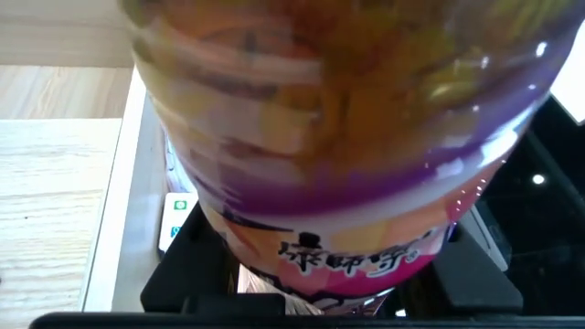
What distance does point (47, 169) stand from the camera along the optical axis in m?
0.258

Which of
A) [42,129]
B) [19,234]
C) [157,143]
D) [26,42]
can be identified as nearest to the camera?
[19,234]

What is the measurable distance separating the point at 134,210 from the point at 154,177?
0.086m

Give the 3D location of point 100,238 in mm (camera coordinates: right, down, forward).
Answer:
(-146, 57, 229)

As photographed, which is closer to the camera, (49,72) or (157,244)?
(157,244)

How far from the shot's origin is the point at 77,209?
0.240 metres

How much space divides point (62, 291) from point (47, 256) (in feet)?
0.101

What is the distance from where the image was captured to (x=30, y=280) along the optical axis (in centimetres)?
20.6

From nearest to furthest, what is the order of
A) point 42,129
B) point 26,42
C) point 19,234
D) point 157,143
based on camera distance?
point 19,234 < point 42,129 < point 157,143 < point 26,42

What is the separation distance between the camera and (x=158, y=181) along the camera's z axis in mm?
372

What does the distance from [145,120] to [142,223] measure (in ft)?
0.362

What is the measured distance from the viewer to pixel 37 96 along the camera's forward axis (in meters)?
0.907

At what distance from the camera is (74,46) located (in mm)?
955

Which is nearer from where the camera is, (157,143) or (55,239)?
(55,239)

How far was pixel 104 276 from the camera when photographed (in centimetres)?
21.5

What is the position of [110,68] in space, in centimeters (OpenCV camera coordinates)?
(-63.1, -33.6, 104.5)

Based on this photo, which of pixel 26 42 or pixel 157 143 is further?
pixel 26 42

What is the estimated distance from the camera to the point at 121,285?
0.759ft

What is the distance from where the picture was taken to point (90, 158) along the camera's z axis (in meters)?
0.271

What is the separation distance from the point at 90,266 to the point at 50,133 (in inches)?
5.76

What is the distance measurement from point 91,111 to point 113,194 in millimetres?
797

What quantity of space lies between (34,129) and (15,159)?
36 mm

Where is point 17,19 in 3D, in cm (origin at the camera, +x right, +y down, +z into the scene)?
(-79.4, -42.5, 87.3)
